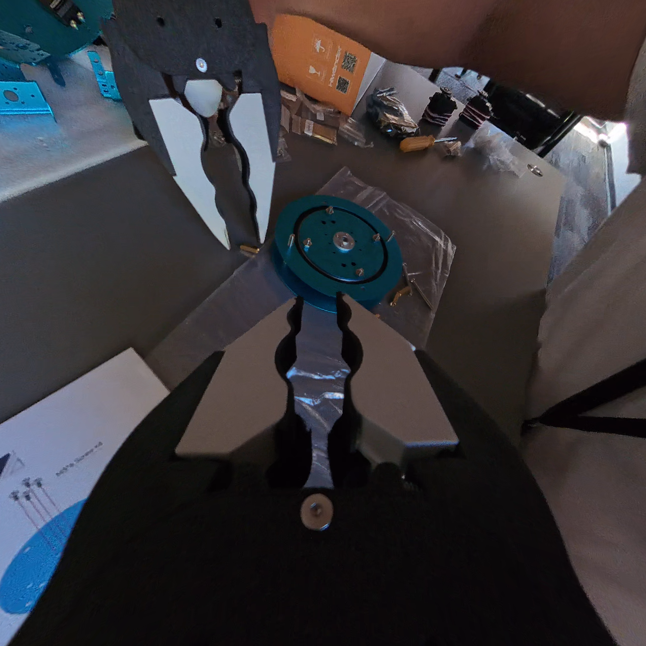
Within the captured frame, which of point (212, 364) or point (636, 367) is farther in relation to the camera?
point (636, 367)

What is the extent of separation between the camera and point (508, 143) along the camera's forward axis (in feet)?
1.779

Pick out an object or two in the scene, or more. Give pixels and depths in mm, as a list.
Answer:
- printed sheet (70, 437): 148 mm

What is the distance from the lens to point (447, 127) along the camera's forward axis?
1.612 feet

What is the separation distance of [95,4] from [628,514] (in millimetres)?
601

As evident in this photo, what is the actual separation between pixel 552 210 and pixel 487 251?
23.5 cm

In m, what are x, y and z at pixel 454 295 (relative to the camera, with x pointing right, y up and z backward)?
(0.143, 0.029, -0.294)

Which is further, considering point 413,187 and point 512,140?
point 512,140

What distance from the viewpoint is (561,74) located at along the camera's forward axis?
0.770ft

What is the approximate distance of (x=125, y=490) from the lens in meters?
0.056

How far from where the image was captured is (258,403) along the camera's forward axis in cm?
7.5

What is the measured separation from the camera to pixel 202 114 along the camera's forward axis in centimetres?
19.6

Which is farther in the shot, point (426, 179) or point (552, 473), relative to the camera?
point (426, 179)

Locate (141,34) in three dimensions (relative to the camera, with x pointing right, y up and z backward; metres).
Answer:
(-0.097, 0.154, -0.145)

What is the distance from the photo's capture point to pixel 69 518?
13.4 centimetres

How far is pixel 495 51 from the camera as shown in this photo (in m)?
0.241

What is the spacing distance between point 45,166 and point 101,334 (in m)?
0.157

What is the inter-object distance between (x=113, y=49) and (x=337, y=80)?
12.38 inches
